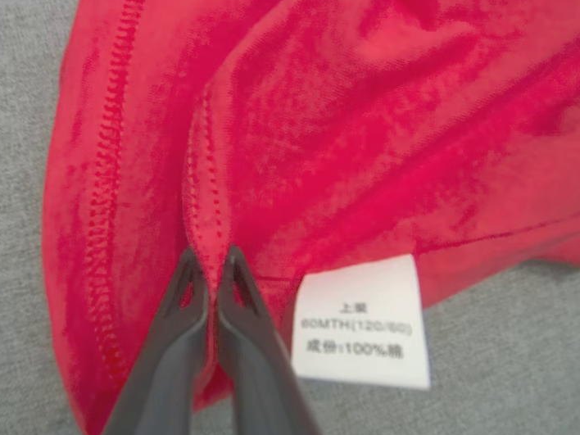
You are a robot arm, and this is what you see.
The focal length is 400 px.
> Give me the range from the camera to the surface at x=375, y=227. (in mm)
129 mm.
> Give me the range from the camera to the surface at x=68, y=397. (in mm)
89 mm.
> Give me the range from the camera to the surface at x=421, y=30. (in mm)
146 mm.
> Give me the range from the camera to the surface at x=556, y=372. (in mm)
146 mm.
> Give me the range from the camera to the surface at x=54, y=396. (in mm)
88 mm.
